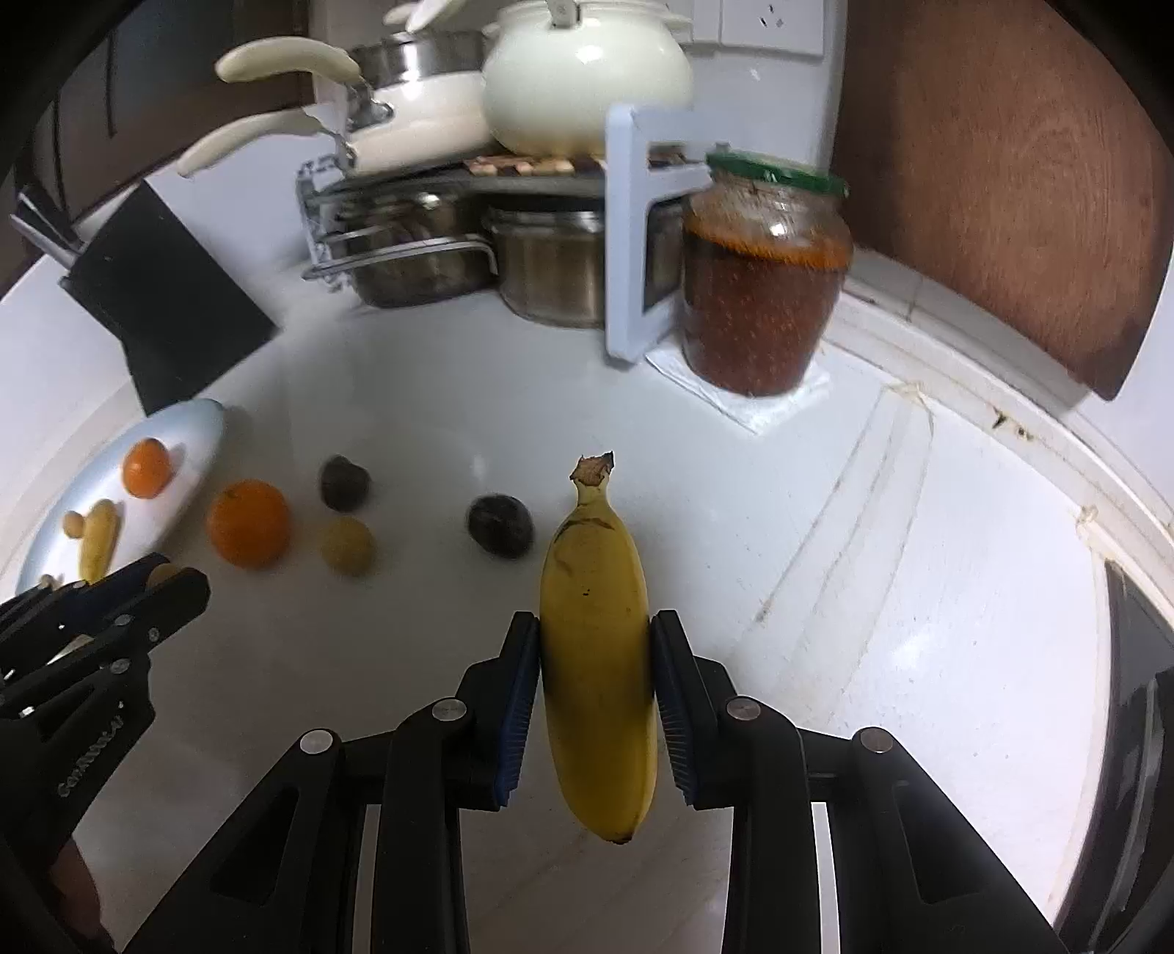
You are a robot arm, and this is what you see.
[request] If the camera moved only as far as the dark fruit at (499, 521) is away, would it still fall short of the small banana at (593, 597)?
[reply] no
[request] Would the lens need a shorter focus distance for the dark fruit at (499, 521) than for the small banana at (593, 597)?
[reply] no
